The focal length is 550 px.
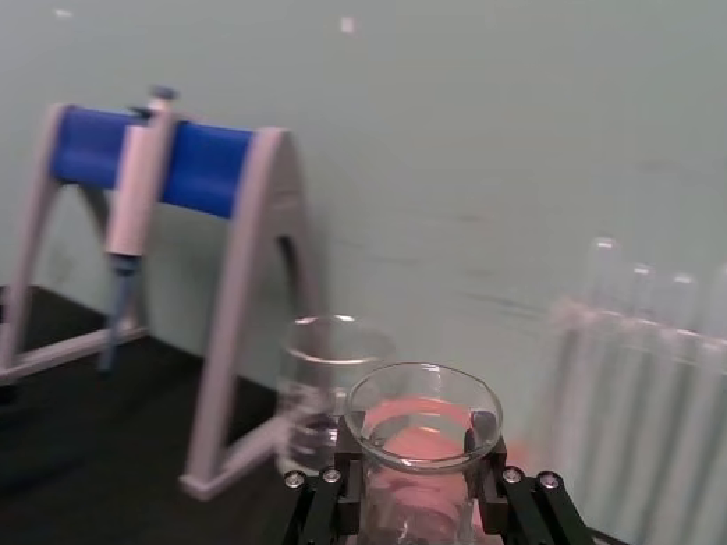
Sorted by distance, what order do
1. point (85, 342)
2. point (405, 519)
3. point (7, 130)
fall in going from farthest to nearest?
point (7, 130) > point (85, 342) > point (405, 519)

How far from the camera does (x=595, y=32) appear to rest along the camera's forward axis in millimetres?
344

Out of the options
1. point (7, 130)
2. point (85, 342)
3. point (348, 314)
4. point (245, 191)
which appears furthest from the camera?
point (7, 130)

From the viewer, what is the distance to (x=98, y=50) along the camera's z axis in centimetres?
64.0

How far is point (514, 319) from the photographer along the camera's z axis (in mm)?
418

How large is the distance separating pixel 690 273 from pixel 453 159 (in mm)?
184

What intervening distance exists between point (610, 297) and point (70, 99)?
0.666 metres

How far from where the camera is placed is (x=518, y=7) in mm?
369

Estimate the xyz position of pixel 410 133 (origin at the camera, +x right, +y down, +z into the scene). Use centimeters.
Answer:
(3.8, -11.2, 43.7)

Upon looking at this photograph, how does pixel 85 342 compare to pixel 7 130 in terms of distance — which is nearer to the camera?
pixel 85 342

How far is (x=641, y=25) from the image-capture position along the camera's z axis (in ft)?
1.075

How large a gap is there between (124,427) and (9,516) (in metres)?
0.116

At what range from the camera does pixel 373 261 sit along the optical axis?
19.02 inches

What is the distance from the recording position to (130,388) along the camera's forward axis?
0.560m

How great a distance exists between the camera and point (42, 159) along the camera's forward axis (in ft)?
1.751

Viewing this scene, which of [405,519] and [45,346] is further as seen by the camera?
[45,346]

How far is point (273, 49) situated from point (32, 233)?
291mm

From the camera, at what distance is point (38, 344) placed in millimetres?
641

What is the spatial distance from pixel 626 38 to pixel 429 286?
0.753 feet

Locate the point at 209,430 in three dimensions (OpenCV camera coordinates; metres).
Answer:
(-0.113, 0.116, 0.412)

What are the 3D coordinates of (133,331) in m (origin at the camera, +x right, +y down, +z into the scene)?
(-0.275, 0.070, 0.670)

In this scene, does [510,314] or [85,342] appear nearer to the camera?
[510,314]

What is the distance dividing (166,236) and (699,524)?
0.573 metres
